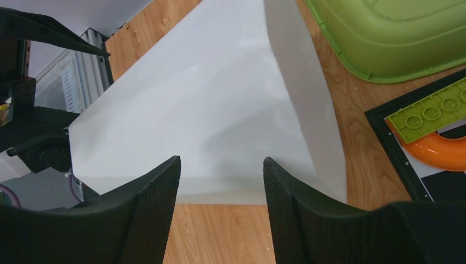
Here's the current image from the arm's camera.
Compute the distance between the fingertips and the orange arch. [cm]
Answer:
22.7 cm.
